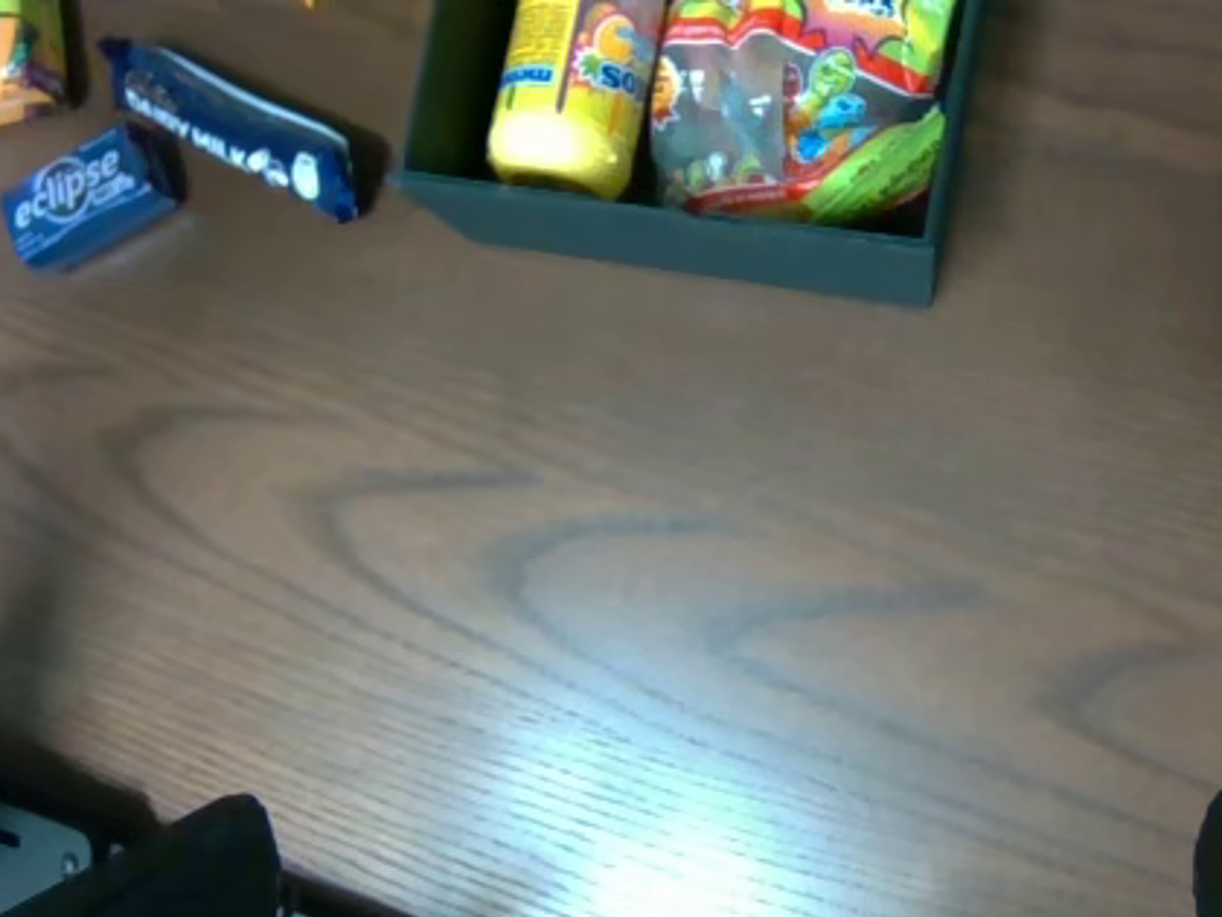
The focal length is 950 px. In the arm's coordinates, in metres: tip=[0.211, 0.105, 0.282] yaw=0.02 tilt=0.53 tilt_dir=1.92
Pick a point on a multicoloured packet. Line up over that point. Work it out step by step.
Multicoloured packet: pixel (798, 117)
Where the gripper would land: (856, 655)
Offset right in the image ≈ -0.020 m
Offset up in the image ≈ 0.205 m
Image right, in the arm's axes = (cos(yaw), sin(yaw)) = (cos(0.02), sin(0.02)) = (1.000, 0.020)
Image up, in the arm's axes = (-sin(yaw), cos(yaw)) = (-0.020, 1.000)
Move = offset right × image right + offset up × image up = -0.020 × (1.000, 0.020) + 0.205 × (-0.020, 1.000) = (-0.024, 0.205) m
Target = tip + move = (0.211, 0.105) + (-0.024, 0.205) = (0.187, 0.310) m
Distance to move = √((-0.024)² + 0.205²) = 0.206 m
Lined up already (within 0.02 m)? 0.206 ≥ 0.02, so no
